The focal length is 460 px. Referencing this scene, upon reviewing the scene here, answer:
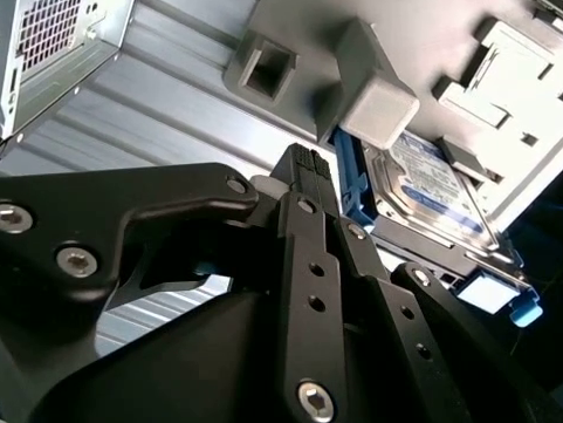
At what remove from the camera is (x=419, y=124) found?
0.361 metres

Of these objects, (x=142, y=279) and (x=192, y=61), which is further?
(x=192, y=61)

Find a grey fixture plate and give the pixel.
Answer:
[426,1]

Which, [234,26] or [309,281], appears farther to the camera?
[234,26]

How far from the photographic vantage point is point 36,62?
0.783 ft

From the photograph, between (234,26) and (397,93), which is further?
(234,26)

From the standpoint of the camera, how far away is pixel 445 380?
0.267 ft

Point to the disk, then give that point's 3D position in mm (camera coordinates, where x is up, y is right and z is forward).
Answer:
(428, 182), at (18, 93, 292)

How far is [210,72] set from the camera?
35.1 cm

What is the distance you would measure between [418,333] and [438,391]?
0.015m

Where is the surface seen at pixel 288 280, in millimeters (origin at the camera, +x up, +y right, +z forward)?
(-13, 1, 89)

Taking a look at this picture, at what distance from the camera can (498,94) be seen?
0.334m

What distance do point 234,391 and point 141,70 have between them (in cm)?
32.8

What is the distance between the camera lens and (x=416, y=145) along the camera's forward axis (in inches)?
13.25

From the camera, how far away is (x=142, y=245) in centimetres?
10.0

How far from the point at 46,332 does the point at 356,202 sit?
186mm

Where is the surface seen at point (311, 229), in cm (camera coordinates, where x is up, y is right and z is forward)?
(-0.4, 0.8, 11.8)

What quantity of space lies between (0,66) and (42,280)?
0.150 m

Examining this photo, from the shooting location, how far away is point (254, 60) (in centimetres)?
30.2
